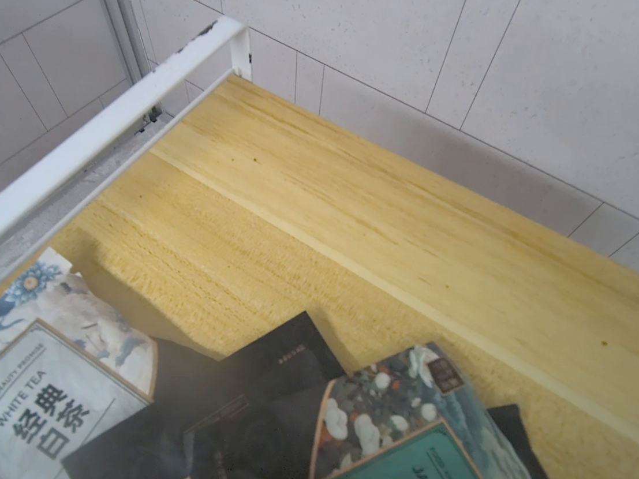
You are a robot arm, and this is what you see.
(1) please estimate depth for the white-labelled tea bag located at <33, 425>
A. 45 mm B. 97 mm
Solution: B
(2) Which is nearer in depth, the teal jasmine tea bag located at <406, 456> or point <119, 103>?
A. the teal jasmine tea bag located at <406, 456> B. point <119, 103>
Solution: A
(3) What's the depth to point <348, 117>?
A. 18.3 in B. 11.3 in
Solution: A
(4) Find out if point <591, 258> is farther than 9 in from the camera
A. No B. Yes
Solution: A
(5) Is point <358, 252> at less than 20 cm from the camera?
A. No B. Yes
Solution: B
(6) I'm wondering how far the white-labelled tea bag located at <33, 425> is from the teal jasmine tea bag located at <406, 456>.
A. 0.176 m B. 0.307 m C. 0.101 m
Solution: C
